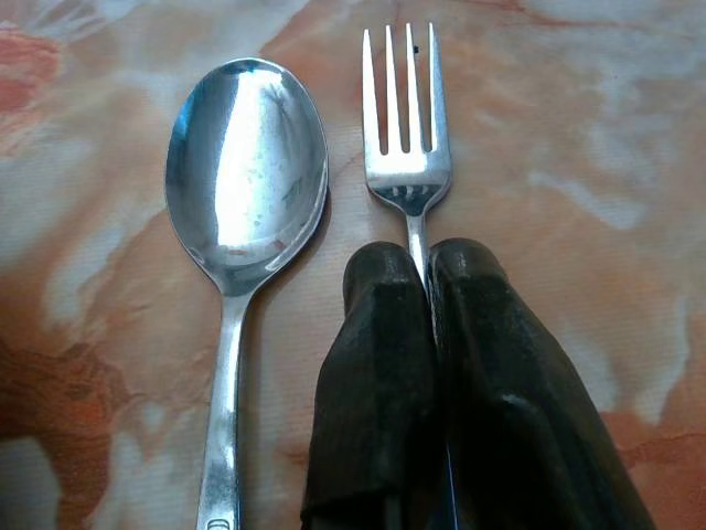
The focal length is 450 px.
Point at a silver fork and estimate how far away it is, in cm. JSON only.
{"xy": [413, 179], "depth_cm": 11.8}
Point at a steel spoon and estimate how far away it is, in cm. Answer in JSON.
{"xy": [246, 159], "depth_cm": 11.0}
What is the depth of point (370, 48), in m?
0.144
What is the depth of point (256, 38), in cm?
14.8
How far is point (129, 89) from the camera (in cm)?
13.8
